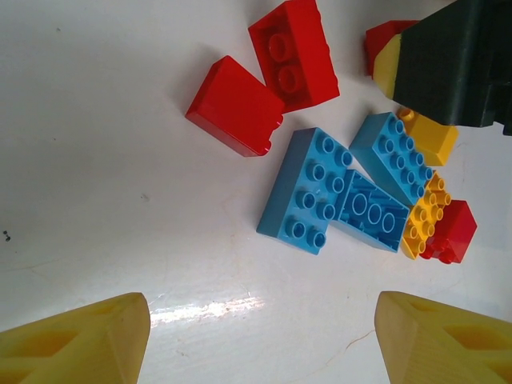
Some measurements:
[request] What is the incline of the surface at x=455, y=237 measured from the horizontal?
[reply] 2°
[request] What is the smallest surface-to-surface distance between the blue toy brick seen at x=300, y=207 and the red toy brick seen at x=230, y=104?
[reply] 0.7 in
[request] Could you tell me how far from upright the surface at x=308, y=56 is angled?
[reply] 88°
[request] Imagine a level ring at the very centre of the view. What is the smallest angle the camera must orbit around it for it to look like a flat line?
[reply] 57°
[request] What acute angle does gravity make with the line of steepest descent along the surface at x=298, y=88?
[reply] 4°
